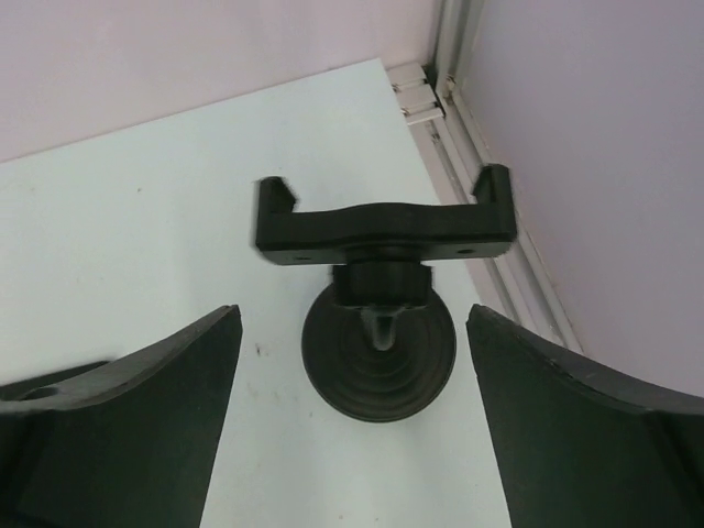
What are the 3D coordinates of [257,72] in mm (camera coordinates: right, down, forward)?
(-88, -173, 379)

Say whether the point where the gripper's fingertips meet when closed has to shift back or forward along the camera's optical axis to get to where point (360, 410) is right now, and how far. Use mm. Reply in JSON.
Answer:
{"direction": "forward", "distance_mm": 146}

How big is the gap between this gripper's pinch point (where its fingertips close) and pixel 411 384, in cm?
16.7

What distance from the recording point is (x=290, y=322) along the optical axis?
12.91 inches

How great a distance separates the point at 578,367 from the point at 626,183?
201 millimetres

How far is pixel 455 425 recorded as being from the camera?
30.0 cm

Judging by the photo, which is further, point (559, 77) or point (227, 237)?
point (227, 237)

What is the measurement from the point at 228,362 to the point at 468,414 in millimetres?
217

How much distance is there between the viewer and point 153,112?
0.386m

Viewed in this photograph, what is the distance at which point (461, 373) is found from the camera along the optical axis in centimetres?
31.2

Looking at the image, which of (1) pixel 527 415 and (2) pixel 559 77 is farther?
(2) pixel 559 77

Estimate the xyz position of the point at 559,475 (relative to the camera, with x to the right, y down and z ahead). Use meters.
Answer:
(0.040, 0.041, 0.085)

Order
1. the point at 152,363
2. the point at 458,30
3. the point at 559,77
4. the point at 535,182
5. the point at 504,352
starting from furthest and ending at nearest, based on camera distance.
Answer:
the point at 458,30, the point at 535,182, the point at 559,77, the point at 504,352, the point at 152,363

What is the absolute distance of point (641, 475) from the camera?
61 mm

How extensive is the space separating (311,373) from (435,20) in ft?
1.055

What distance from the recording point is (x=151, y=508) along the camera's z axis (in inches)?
3.43

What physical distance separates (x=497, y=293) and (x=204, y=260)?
236mm

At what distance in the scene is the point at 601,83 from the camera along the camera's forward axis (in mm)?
241

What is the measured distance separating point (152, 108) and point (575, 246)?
0.370 meters

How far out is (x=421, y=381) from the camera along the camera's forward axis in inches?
11.79

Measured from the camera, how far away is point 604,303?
29.5 centimetres

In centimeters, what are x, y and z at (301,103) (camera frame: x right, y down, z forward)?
(-5.1, -15.0, 39.4)

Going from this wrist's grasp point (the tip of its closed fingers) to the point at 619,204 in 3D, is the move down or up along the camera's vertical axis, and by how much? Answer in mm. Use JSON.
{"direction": "up", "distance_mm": 55}

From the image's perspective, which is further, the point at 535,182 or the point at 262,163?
the point at 262,163

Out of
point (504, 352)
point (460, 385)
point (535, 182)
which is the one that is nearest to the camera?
point (504, 352)

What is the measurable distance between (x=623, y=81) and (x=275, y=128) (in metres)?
0.269

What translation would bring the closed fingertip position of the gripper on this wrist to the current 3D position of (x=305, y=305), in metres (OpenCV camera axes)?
(-0.039, 0.012, 0.183)
